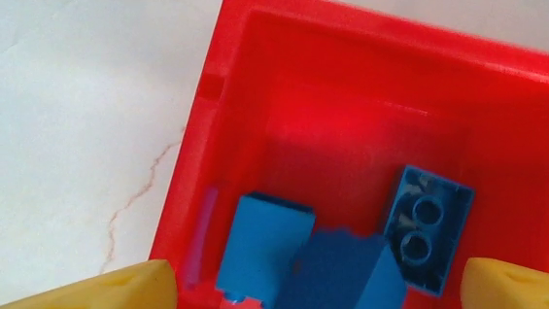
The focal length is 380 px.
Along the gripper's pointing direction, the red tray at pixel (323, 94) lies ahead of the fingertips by 109 mm.
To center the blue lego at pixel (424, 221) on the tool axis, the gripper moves 46 mm right and 30 mm down.
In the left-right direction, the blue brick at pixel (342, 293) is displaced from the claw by 9 mm right.
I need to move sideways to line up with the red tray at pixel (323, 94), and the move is 3 mm right.
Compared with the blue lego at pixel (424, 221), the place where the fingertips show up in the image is lower.
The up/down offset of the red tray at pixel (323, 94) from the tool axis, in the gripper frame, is 10 mm up.
